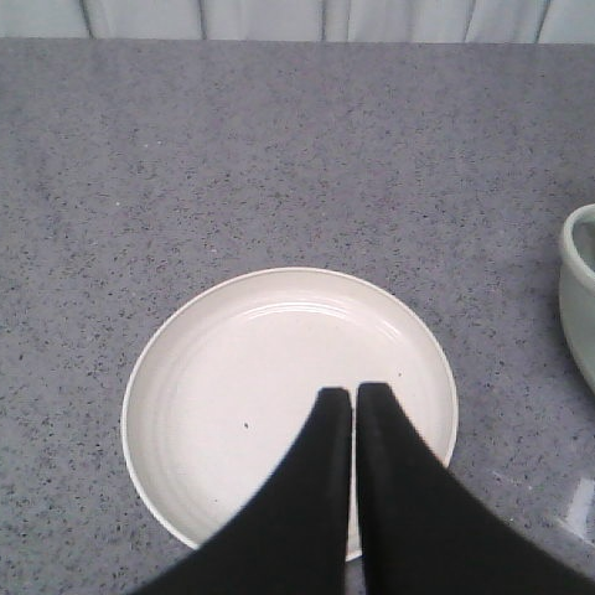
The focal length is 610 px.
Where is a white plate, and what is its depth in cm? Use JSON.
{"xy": [226, 381], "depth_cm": 39.4}
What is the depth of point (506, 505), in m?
0.365
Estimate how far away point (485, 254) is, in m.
0.492
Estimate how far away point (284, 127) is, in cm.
58.7
